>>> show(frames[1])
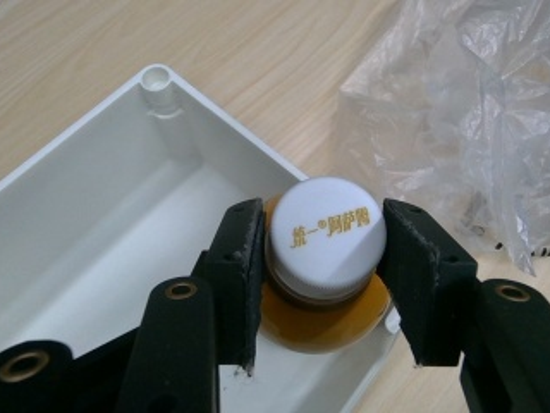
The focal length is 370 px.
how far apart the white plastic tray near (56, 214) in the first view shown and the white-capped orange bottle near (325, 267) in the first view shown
0.203 metres.
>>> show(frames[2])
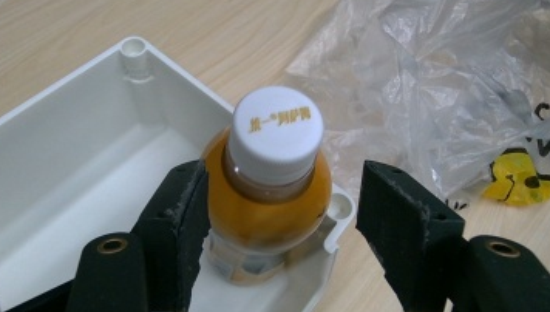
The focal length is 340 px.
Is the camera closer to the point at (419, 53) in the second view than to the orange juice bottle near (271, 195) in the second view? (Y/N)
N.
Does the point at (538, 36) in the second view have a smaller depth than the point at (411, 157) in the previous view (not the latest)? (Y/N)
N.
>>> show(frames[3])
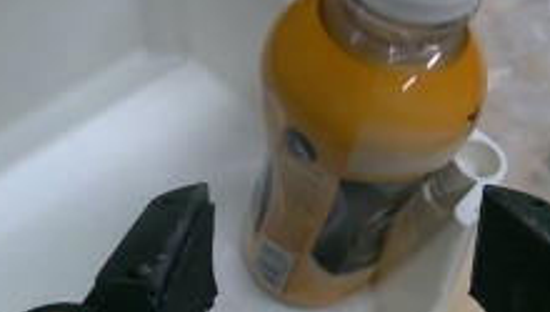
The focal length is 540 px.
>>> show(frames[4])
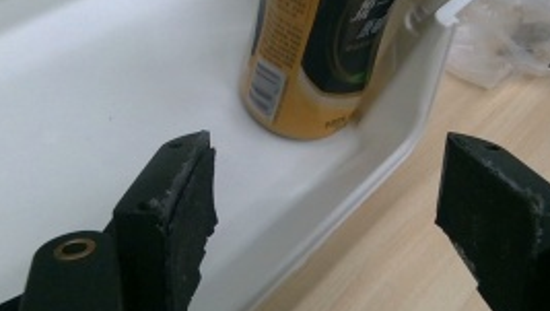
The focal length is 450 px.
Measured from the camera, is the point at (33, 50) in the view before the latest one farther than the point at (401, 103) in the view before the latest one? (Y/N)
Y.
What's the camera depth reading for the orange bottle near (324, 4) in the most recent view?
0.140 metres.
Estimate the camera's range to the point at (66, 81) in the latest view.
0.212 metres.
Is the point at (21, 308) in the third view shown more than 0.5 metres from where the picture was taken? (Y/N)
N.
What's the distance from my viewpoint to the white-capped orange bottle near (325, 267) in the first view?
0.085 metres.
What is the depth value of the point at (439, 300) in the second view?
0.077 metres.
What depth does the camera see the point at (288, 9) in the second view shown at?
0.382 metres.
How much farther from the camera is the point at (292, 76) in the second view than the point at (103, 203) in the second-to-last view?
0.057 metres.
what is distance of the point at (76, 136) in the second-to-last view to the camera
0.263 metres.
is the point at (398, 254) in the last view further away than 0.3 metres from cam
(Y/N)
N.
